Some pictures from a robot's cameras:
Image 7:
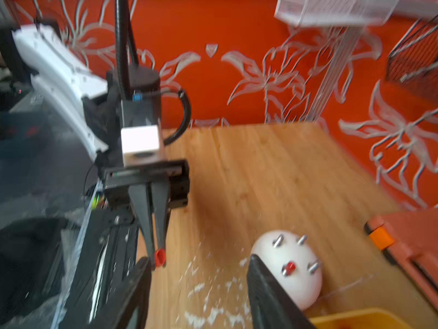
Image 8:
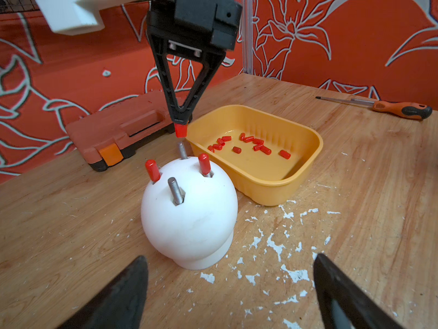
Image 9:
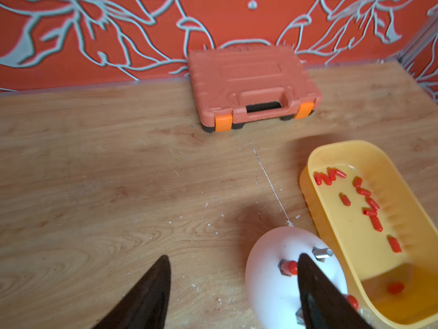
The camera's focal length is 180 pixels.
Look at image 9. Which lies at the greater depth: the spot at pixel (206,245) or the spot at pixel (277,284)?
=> Probably the spot at pixel (206,245).
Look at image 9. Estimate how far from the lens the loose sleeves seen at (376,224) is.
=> It's roughly 31.2 cm from the lens.
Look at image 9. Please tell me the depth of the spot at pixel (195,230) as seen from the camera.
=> Looks like 30.6 cm.
